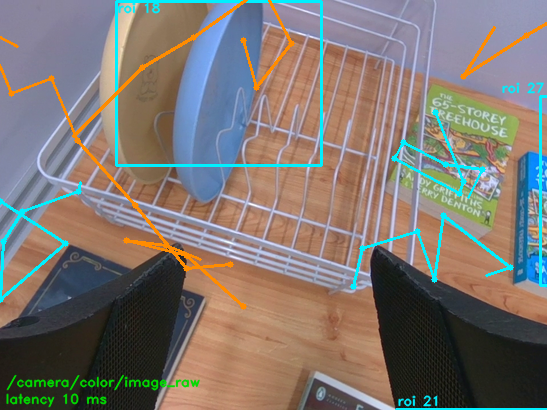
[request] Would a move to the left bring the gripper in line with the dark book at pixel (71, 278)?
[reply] yes
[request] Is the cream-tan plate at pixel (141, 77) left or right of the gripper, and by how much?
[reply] 12.8 cm left
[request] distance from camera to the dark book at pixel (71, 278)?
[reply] approximately 34.3 cm
